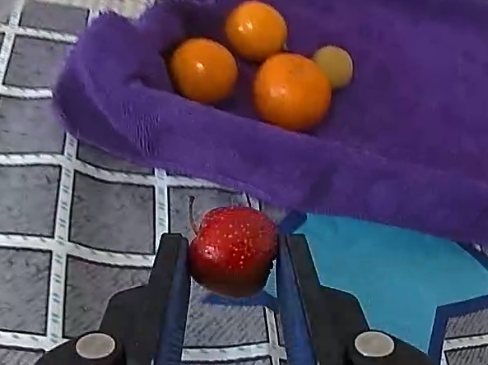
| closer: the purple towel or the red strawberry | red strawberry |
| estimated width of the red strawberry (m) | 0.019 |
